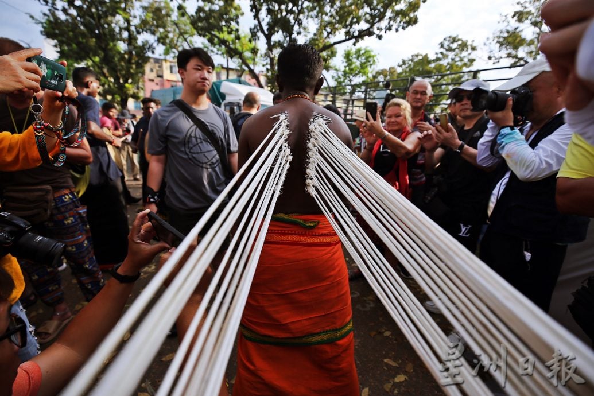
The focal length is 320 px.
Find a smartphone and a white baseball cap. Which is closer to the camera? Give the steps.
Smartphone: at (50, 73), depth ≈ 94.7 cm
White baseball cap: at (525, 74), depth ≈ 117.9 cm
Compare the depths: 94.7 < 117.9
Answer: smartphone
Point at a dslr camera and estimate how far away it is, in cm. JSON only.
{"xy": [501, 100], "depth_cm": 122.8}
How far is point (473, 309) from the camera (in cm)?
48.2
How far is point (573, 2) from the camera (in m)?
0.420
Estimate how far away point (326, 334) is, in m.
0.977
